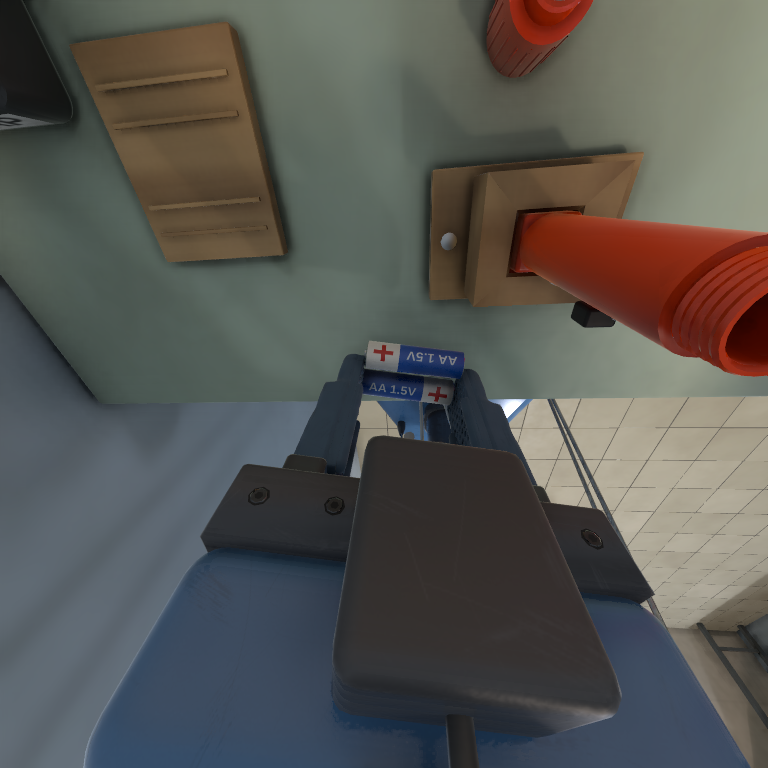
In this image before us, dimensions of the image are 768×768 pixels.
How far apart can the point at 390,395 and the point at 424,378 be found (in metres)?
0.020

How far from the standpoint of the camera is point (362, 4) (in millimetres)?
109

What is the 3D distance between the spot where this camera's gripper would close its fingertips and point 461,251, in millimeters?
74

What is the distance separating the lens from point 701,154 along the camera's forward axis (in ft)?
0.414

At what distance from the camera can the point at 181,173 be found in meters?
0.137

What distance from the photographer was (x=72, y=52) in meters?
0.116

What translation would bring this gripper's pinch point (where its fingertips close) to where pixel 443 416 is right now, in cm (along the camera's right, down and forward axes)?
(15.9, 9.5, 65.3)

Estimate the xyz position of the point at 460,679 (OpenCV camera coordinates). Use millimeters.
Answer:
(8, 30, 29)

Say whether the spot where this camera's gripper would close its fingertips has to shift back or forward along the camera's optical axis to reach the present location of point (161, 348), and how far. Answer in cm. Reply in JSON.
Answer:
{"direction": "forward", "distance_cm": 4.5}

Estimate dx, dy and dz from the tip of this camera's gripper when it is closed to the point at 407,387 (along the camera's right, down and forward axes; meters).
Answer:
(-0.001, 0.003, -0.010)

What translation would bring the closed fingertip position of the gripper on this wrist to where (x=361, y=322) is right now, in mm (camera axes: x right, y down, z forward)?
(-28, -39, 24)

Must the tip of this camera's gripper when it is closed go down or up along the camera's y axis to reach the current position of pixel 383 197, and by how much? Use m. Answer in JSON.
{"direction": "up", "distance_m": 0.095}

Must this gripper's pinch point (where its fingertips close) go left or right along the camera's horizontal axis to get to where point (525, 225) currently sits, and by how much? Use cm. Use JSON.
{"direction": "right", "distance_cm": 4.3}

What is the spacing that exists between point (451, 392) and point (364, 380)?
0.046 m

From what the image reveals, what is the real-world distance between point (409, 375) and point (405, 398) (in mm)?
13

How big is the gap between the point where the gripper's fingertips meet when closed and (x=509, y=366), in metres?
0.081

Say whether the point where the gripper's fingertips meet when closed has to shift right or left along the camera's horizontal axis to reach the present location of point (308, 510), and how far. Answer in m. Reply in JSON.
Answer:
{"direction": "left", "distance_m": 0.031}

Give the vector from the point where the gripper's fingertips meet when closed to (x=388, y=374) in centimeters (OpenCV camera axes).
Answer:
(-1.1, -0.4, -0.8)

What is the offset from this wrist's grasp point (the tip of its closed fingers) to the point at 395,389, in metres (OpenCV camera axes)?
(-0.007, 0.004, -0.010)

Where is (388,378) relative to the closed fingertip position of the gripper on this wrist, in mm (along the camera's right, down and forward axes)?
(-11, -2, -9)
